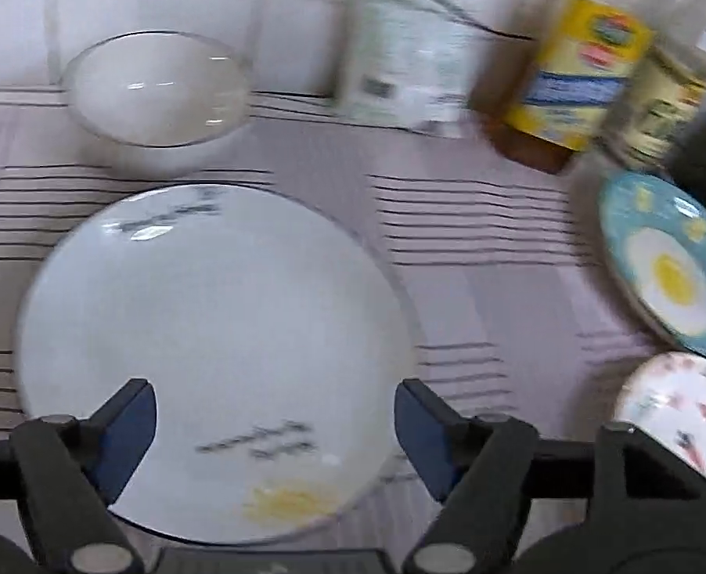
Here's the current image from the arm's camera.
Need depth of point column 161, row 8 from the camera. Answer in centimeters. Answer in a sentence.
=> Judging by eye, point column 161, row 8 is 35.7 cm from the camera.
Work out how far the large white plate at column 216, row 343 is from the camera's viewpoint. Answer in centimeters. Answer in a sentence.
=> The large white plate at column 216, row 343 appears at a camera distance of 29.3 cm.
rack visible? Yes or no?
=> No
